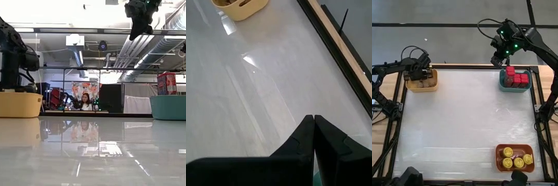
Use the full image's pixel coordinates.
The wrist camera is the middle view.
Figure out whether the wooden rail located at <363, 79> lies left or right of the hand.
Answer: right
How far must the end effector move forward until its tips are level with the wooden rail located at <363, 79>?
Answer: 28.8 cm
